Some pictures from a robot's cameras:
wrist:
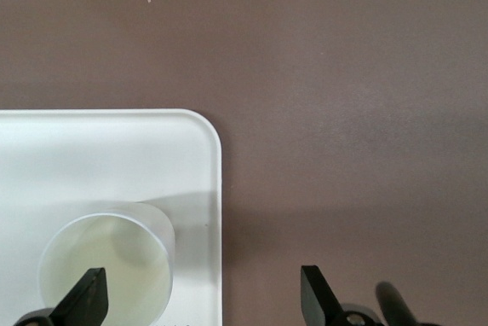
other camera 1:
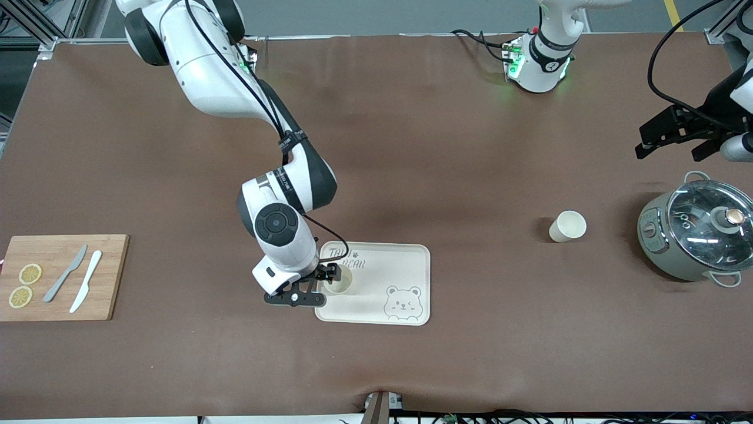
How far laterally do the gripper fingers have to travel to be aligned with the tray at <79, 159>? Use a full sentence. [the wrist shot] The left-right offset of the tray at <79, 159> with respect to the end effector is 10.7 cm left.
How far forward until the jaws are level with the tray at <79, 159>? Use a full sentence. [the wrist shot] Measured along the approach axis, the fingertips are short of the tray at <79, 159> by 11.1 cm.
